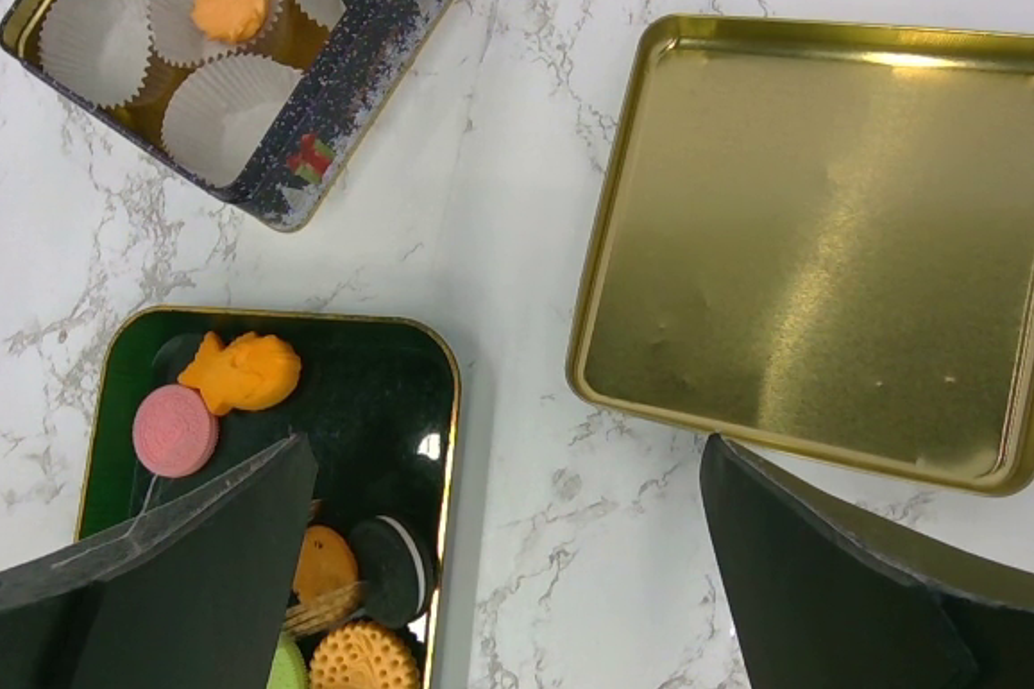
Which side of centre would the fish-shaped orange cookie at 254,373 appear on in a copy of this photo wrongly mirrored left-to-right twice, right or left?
Left
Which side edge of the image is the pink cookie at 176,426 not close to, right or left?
Right
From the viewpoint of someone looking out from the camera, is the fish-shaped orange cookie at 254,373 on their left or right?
Left
